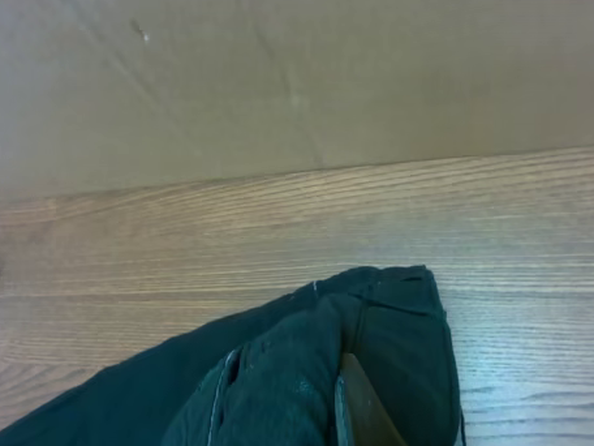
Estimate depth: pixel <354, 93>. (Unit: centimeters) 41.6 centimeters
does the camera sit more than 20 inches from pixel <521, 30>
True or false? False
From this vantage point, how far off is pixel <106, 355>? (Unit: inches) 20.2 inches
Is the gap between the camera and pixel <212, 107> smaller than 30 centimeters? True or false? False
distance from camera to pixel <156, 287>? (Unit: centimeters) 53.8 centimeters
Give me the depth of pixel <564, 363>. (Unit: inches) 14.0 inches
